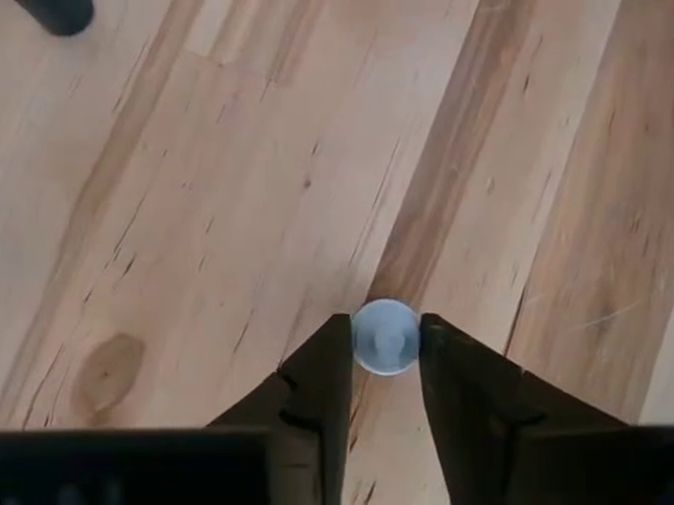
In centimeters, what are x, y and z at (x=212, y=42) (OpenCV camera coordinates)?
(-4.3, -7.2, 15.6)

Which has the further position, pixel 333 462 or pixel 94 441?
pixel 333 462

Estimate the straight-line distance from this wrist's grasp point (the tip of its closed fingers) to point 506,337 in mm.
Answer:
49

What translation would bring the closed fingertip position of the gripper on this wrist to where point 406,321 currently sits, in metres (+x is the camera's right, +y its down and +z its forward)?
(0.005, -0.002, 0.002)

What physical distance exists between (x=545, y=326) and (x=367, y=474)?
0.07 m

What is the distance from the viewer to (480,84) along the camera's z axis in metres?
0.15

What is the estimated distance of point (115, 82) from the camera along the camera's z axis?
6.11 inches

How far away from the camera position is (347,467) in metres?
0.13

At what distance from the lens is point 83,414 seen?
140mm

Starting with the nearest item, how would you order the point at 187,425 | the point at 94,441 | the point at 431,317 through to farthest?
the point at 94,441, the point at 431,317, the point at 187,425

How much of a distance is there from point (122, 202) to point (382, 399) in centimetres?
10.4

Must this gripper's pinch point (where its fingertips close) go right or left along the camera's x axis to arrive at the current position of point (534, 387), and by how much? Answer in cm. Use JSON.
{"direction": "right", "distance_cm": 1.7}

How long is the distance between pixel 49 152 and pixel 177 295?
0.07 m

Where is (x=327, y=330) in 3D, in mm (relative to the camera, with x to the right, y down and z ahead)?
(-2, 16, 94)

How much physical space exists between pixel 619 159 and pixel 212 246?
13.3cm

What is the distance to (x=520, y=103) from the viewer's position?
148mm

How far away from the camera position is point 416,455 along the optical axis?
134 millimetres

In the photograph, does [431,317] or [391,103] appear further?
[391,103]

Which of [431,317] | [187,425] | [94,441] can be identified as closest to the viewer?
[94,441]

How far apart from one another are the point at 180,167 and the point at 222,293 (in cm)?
4.4

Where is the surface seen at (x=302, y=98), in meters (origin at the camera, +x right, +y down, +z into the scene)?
(-0.011, -0.051, 0.151)

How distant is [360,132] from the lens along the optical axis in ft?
0.49

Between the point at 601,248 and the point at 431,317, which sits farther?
the point at 601,248

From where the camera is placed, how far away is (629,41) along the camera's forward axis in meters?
0.15

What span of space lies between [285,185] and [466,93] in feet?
0.22

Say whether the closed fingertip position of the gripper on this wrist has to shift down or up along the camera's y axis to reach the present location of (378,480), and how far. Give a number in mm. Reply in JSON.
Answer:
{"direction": "down", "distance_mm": 49}

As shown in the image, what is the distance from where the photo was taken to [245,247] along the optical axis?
0.14m
